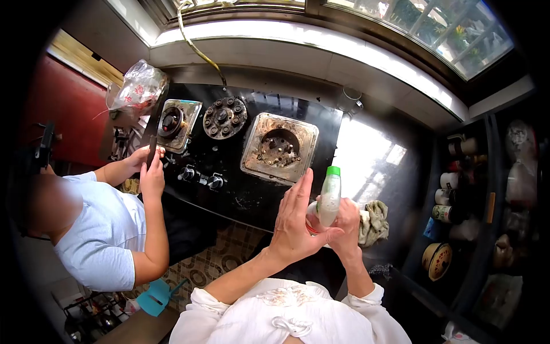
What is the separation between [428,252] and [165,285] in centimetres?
184.8

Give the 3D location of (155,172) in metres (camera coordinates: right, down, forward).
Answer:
(-0.344, -0.027, 0.388)

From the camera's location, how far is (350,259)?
305mm

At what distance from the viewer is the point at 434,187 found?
0.503 m

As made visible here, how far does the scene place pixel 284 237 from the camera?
267mm

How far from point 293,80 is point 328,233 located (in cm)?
63.2

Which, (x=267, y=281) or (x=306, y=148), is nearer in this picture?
(x=267, y=281)

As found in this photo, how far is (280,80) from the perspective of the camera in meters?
0.651

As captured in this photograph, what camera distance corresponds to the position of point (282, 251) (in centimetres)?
26.4

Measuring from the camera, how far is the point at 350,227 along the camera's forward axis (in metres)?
0.299

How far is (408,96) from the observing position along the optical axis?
455mm

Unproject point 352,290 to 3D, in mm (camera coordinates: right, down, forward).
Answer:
(161, 247, 329)

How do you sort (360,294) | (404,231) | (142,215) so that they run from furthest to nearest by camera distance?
(404,231) > (142,215) > (360,294)

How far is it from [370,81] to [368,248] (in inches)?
24.27

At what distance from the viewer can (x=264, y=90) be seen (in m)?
0.656

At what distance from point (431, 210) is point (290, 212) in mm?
607

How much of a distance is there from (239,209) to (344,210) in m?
0.322

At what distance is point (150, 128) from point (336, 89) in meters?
0.760

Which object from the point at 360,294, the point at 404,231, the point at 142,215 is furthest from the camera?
the point at 404,231

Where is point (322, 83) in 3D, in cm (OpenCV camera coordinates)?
(15.8, -39.2, 60.4)

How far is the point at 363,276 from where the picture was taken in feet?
1.016

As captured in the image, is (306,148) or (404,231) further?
(404,231)

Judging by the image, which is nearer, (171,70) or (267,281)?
(267,281)
